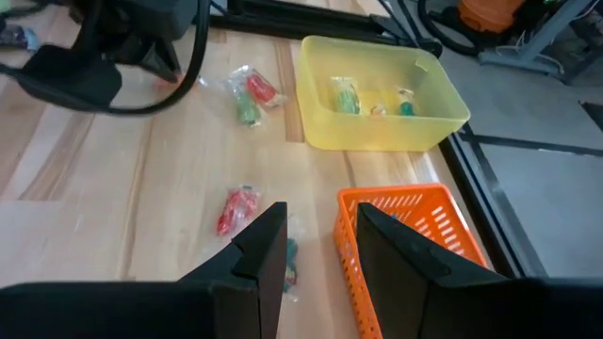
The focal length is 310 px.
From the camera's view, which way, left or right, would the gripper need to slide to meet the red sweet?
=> left
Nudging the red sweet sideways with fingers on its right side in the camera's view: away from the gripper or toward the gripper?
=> away from the gripper
